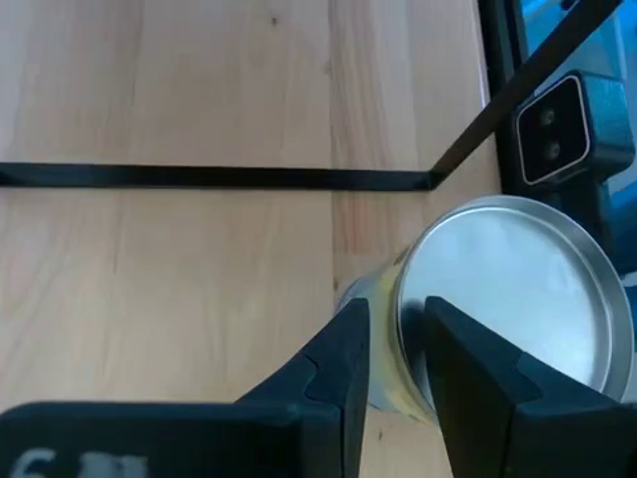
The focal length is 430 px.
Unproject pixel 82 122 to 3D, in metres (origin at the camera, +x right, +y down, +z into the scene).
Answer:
(-0.105, -0.052, 0.201)

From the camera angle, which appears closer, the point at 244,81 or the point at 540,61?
the point at 540,61

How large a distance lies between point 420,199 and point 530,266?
0.095 meters

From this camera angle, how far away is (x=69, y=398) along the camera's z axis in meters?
0.174

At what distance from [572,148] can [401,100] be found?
0.087 metres

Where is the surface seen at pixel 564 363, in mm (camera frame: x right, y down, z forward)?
(70, 35, 116)

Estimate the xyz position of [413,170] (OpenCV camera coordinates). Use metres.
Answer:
(0.048, -0.035, 0.216)

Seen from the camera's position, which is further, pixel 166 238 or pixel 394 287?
pixel 166 238

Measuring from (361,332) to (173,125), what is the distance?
0.524ft

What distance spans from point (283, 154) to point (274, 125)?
1.6 cm

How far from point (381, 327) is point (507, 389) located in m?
0.056

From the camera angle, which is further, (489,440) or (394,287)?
(394,287)

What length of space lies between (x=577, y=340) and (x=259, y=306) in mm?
124

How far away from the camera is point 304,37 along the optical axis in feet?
0.739

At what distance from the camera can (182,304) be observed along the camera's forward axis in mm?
187

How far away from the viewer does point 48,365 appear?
0.176 metres

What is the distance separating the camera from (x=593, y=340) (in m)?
0.119

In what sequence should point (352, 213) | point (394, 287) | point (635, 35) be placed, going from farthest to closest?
point (635, 35) > point (352, 213) > point (394, 287)

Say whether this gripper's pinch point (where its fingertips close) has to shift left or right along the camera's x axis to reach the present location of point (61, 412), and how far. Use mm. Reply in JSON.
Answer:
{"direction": "left", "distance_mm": 40}

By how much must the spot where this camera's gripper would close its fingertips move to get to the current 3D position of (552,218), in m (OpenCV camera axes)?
(0.051, -0.026, 0.015)

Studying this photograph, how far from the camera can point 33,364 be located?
176mm

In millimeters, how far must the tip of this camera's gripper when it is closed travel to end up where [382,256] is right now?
96

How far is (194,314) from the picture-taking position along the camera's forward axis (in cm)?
18.7

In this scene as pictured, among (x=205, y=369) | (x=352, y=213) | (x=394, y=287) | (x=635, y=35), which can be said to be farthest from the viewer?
(x=635, y=35)

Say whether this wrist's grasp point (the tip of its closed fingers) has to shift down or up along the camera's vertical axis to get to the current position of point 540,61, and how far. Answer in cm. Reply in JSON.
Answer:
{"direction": "up", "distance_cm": 7.7}

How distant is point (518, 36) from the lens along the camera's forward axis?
0.233 metres

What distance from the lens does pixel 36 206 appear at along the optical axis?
0.190m
